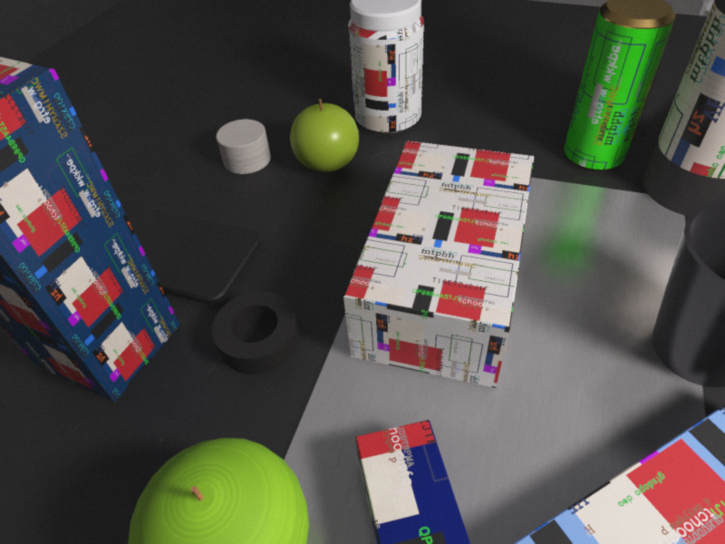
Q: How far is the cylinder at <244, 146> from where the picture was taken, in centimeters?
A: Approx. 49.7 cm
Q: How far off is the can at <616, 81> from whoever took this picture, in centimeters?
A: Approx. 42.9 cm
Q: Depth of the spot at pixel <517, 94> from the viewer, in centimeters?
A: Approx. 58.8 cm
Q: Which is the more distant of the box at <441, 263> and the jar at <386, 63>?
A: The jar
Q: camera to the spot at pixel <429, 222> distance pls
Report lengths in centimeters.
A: Approx. 36.5 cm
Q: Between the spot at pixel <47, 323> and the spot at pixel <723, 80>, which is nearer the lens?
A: The spot at pixel <47, 323>
